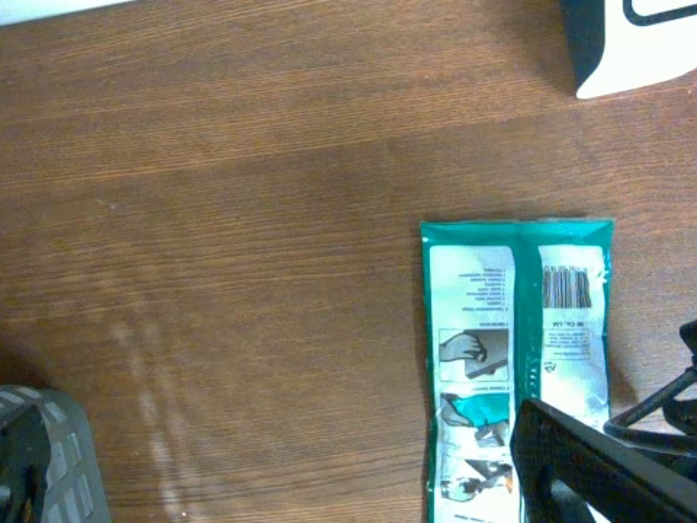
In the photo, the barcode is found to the right of the gripper.
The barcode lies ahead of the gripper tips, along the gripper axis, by 23 cm.
